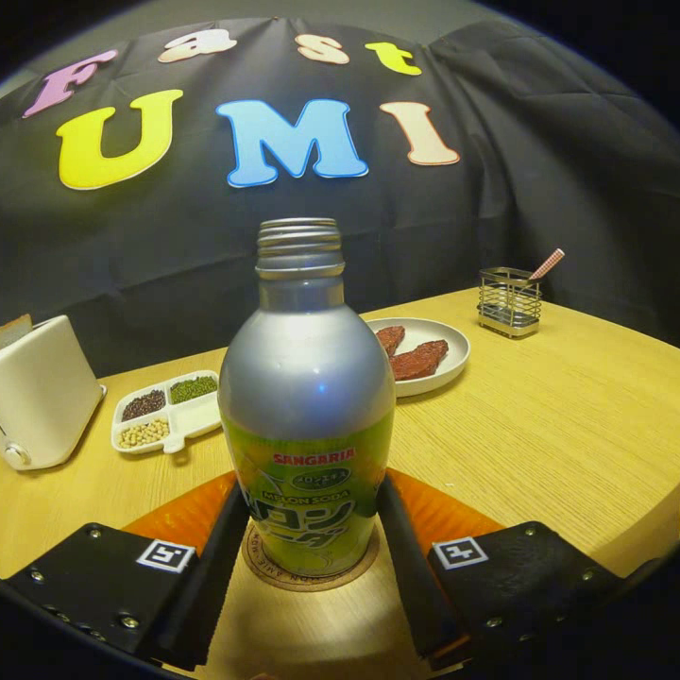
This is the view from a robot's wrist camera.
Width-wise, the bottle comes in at 5.5 cm.
